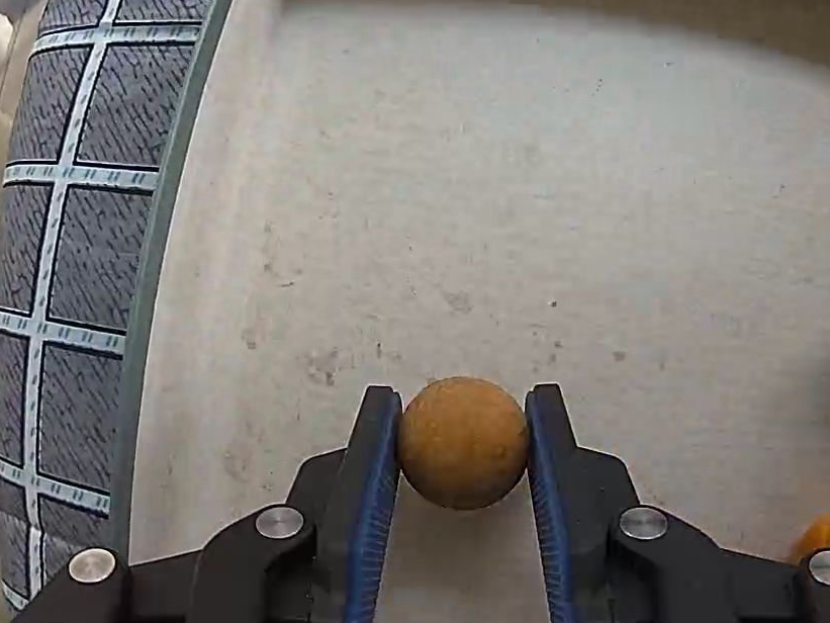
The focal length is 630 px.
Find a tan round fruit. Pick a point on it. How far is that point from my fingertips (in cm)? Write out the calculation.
Where the fingertips would meet: pixel (462, 405), depth ≈ 13.1 cm
Tan round fruit: pixel (460, 445), depth ≈ 10.4 cm
Forward = object depth - fingertip depth = 10.4 - 13.1 = -2.7 cm
Right of the fingertips ≈ 0.0 cm
Down from the fingertips ≈ 0.0 cm
Straight-line distance = sqrt(forward^2 + right^2 + down^2) = sqrt((-2.7)^2 + 0.0^2 + 0.0^2) = 2.7 cm
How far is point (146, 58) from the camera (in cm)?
15.1
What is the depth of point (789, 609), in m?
0.061
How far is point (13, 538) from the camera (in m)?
0.130
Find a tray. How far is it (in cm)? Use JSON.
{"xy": [607, 120], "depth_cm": 14.4}
